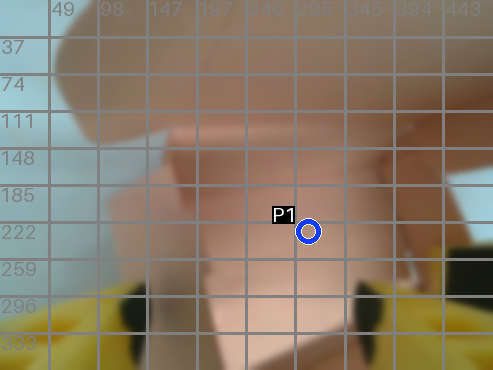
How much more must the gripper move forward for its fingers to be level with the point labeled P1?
~8.2cm
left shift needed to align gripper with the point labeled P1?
No
